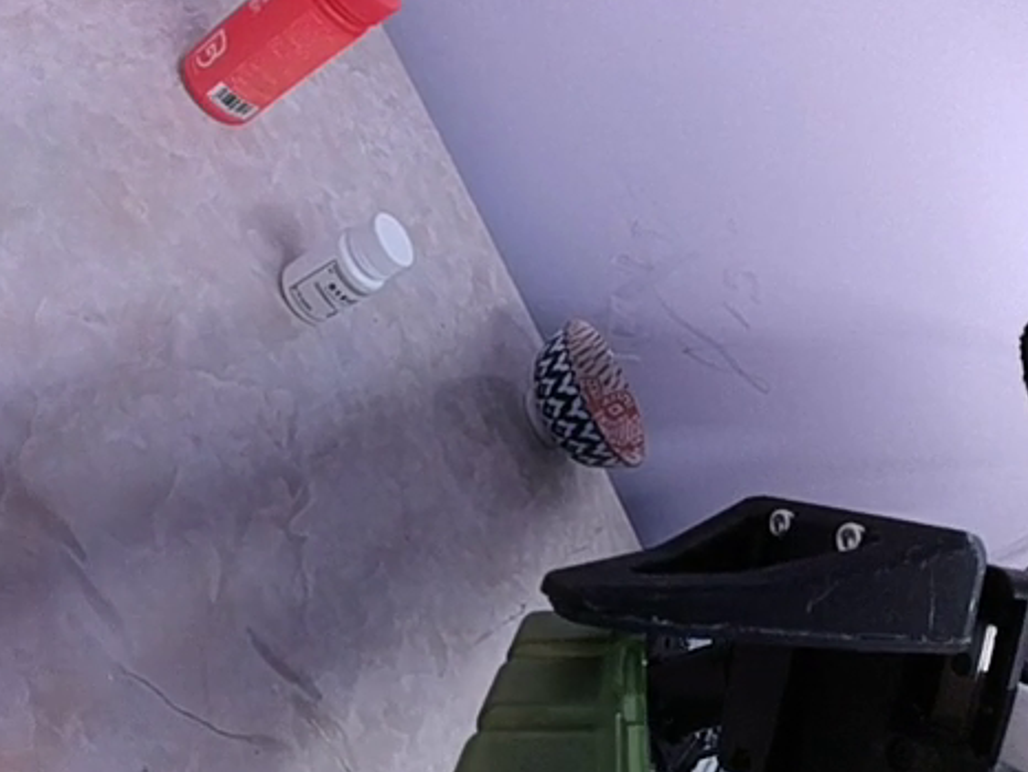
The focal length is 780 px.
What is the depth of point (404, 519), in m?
0.378
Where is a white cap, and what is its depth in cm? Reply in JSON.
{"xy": [380, 243], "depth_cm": 33.2}
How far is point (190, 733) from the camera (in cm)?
22.5
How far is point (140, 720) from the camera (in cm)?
21.0
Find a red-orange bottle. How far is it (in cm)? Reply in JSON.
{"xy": [316, 7], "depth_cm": 30.0}
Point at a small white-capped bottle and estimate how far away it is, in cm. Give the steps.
Position in the image: (336, 276)
Edges: (288, 303), (407, 235)
Size in the image = sqrt((407 - 288)^2 + (303 - 235)^2) = 137 px
Physical size ≈ 6.5 cm
Depth = focal length * physical size / size in the image = 780 * 6.5 / 137 = 37.0 cm
